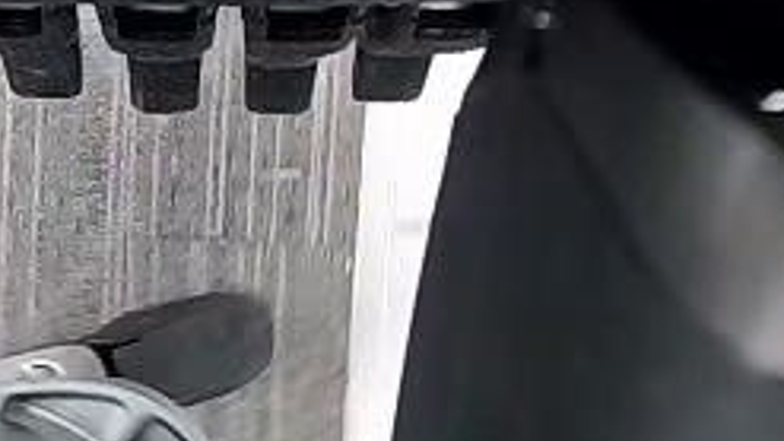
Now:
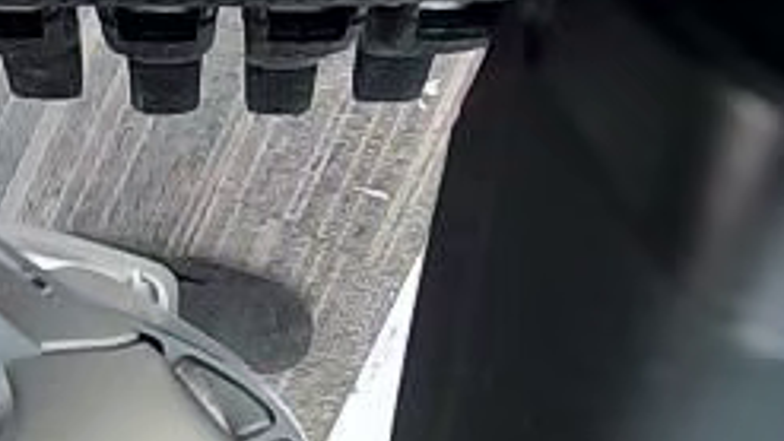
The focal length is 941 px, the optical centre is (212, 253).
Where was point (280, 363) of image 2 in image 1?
[263, 381]
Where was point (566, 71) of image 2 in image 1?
on the gripper
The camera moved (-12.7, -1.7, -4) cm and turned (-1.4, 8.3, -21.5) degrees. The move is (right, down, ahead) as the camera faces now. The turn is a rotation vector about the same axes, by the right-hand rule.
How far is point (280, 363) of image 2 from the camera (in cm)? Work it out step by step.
Match in image 1: (263, 381)
Lens distortion: small
With the camera's turn undone = (263, 381) rotated by (1.4, -8.3, 21.5) degrees = (83, 343)
Shift in x = 83 - 280 = -197 px
Pixels from centre = 83 - 212 = -129 px
Depth = (focal length * move right - pixels from centre * move ahead) / shift = (941 * (-12.7) - (-129) * (-4)) / (-197) = (-11950.7 - 516) / (-197) = -12466.7 / (-197) = 63.3 cm
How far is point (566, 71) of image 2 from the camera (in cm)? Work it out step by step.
Match in image 1: it moves with the camera, so can't triangulate
Depth ≈ 5.0 cm
